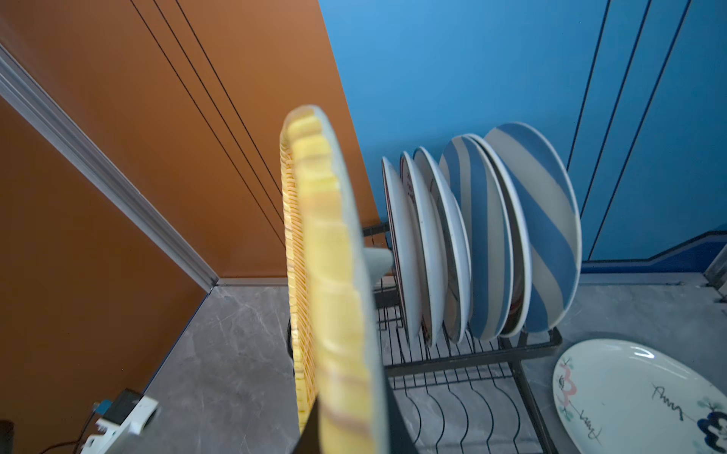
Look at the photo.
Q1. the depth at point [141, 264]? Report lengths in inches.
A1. It's 26.3 in away.

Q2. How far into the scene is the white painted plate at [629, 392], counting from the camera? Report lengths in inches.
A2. It's roughly 14.3 in from the lens.

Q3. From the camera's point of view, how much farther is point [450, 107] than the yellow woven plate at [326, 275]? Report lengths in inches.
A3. It's 12.5 in deeper.

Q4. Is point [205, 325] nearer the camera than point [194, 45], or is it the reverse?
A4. The closer one is point [194, 45].

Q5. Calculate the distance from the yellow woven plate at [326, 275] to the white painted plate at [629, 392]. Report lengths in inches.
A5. Approximately 21.5 in.

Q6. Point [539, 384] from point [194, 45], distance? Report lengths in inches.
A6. I get 29.2 in.

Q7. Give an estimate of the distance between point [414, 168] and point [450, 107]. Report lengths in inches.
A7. That's roughly 8.4 in.

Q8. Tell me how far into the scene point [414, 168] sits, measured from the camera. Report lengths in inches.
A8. It's roughly 8.9 in from the lens.

